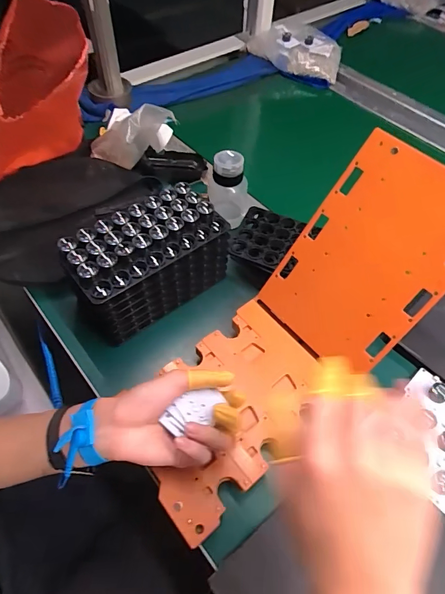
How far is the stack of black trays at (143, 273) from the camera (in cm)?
49.5
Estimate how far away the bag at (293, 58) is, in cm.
92.9
